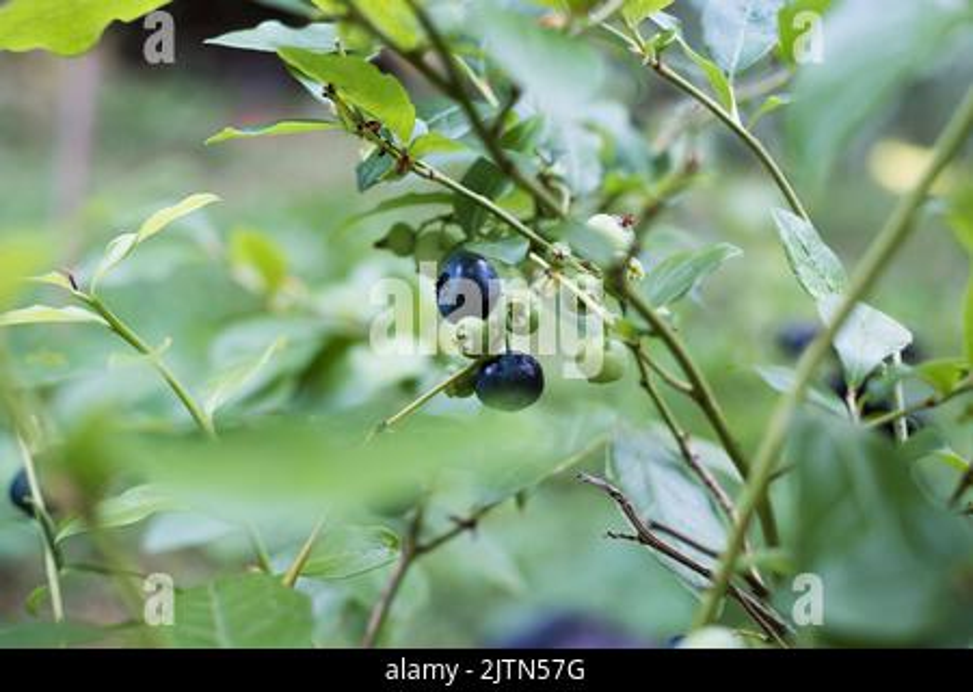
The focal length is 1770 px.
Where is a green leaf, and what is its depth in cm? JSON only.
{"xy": [667, 496], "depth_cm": 34.6}
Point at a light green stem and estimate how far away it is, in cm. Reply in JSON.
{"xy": [44, 533], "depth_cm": 34.3}
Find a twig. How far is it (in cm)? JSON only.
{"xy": [701, 398], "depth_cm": 31.5}
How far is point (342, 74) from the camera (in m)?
0.309
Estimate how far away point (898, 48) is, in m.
0.258
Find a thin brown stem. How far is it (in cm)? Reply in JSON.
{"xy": [686, 561], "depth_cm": 31.3}
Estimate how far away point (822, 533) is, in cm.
25.6
